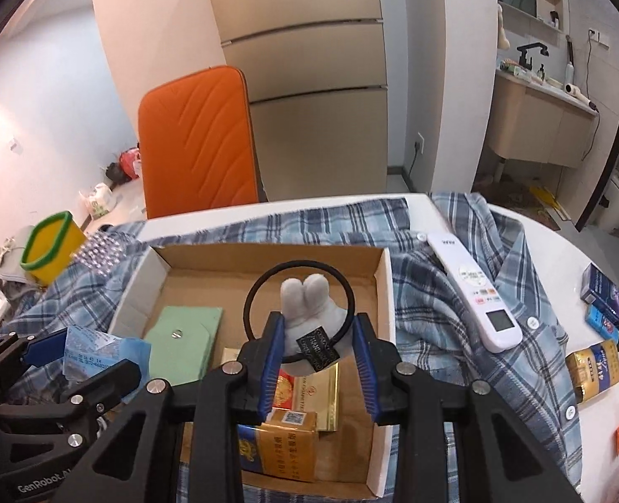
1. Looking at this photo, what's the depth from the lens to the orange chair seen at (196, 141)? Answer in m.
0.454
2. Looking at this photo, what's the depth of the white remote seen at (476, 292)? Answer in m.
0.178
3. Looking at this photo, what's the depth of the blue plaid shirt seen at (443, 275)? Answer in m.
0.199
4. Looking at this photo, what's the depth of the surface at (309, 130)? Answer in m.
0.859
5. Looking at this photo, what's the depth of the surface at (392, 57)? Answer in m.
1.011
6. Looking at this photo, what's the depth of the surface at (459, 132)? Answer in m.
0.880
